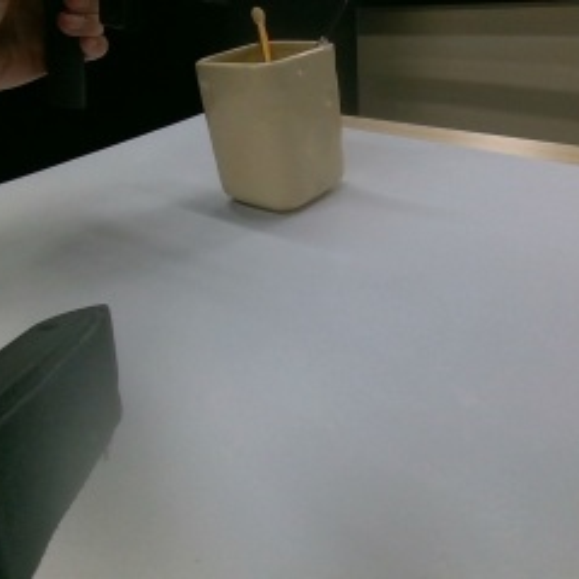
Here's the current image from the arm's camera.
sensor-to-cup distance ... 0.356 metres
the cup width, estimated ... 0.100 metres
